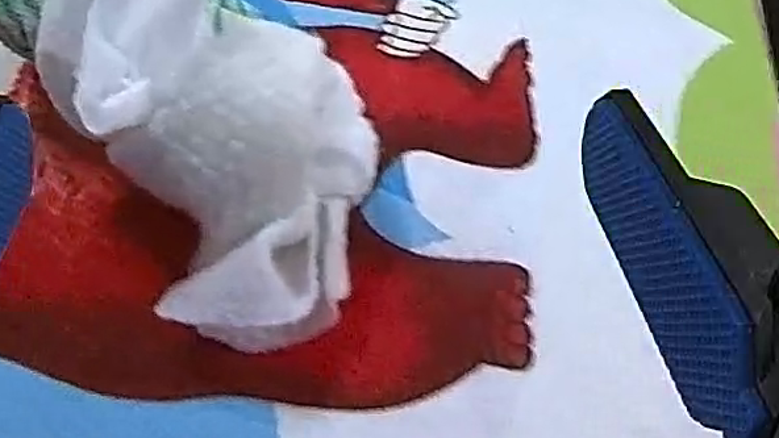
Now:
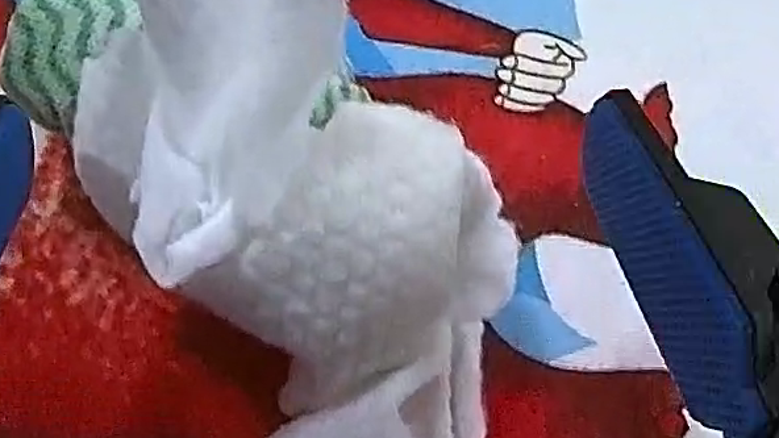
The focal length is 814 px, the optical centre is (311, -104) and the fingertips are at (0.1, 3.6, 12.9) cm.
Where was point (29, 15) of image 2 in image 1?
out of view
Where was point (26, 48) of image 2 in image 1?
out of view
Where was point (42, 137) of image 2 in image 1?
[16, 64]
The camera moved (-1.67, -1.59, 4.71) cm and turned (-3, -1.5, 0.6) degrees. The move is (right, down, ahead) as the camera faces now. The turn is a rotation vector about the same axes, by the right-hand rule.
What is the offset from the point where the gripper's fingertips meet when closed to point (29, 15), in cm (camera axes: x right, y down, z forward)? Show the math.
Match in image 1: out of view, so can't triangulate
Depth by eye ≈ 14.6 cm
Right of the camera ≈ -5.3 cm
Down from the camera ≈ 2.2 cm
From the fingertips = (right, down, depth) − fingertips = (-5.3, 2.2, 14.6) − (0.1, 3.6, 12.9) = (-5.4, -1.4, 1.7) cm
Is that point where the fingertips would close? no
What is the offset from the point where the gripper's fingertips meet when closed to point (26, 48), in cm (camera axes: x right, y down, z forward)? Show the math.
Match in image 1: out of view, so can't triangulate
Depth by eye ≈ 14.4 cm
Right of the camera ≈ -5.3 cm
Down from the camera ≈ 2.8 cm
From the fingertips = (right, down, depth) − fingertips = (-5.3, 2.8, 14.4) − (0.1, 3.6, 12.9) = (-5.4, -0.8, 1.5) cm
Is that point where the fingertips would close? no
